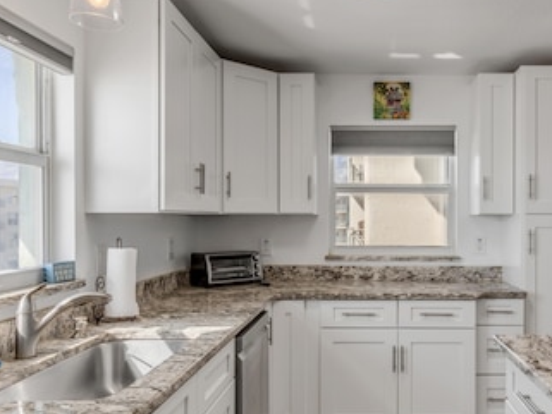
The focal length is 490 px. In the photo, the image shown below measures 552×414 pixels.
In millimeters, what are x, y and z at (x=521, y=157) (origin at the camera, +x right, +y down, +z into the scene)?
(1544, -315, 2879)

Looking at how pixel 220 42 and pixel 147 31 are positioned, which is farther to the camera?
pixel 220 42

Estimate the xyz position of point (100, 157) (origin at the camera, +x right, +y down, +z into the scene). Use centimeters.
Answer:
(-72, -21, 230)

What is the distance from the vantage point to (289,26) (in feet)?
8.86

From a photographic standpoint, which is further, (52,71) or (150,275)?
(150,275)

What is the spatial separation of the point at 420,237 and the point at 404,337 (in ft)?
3.04

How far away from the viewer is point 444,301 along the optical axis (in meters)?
2.78

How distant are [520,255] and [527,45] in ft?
4.16

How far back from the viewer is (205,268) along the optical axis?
3310 millimetres

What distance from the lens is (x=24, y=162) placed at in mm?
2082

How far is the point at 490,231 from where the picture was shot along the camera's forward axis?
333 centimetres

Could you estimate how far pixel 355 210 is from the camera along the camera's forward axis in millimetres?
3609

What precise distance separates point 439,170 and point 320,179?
877mm

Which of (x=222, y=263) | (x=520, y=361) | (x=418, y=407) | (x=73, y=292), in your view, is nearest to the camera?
(x=520, y=361)

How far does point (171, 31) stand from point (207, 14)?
15.0 inches

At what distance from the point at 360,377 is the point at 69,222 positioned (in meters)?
1.76

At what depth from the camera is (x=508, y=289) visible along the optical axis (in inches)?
114

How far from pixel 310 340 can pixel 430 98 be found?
1880 millimetres

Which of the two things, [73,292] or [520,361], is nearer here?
[520,361]

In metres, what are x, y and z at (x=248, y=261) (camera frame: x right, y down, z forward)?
(-0.16, 0.38, 3.44)

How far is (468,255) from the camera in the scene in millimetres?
3362

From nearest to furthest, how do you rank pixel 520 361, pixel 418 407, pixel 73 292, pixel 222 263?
pixel 520 361 → pixel 73 292 → pixel 418 407 → pixel 222 263

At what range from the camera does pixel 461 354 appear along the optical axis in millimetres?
2758
